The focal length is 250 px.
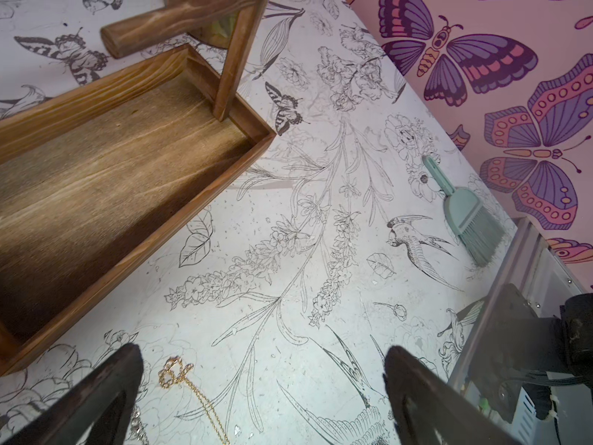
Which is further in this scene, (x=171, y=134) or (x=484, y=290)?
(x=484, y=290)

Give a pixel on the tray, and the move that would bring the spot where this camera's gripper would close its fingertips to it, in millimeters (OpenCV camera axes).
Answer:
(73, 173), offset (-199, -93, 115)

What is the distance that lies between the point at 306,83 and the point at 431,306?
37.5 centimetres

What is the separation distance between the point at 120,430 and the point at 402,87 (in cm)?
66.2

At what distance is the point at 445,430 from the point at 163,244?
0.766ft

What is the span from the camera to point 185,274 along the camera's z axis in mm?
235

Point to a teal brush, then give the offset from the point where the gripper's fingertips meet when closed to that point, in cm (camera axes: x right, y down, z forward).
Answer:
(467, 207), offset (32.0, -7.5, 40.7)

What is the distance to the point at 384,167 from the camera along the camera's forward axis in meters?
0.444

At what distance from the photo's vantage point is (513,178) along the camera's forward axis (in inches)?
23.35

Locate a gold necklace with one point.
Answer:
(176, 371)

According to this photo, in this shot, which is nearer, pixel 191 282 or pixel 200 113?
pixel 191 282

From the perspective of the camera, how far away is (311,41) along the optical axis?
47.3 centimetres

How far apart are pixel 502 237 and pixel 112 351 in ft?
2.082

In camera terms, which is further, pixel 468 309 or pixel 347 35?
pixel 347 35

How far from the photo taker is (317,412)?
25.7 cm

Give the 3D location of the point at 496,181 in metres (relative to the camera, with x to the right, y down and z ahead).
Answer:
(0.435, -0.086, 0.612)

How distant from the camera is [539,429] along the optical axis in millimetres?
392

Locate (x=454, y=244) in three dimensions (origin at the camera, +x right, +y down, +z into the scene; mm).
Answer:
(260, 33, 458)

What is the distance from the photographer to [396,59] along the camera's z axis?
2.052 ft

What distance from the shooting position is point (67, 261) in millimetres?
188
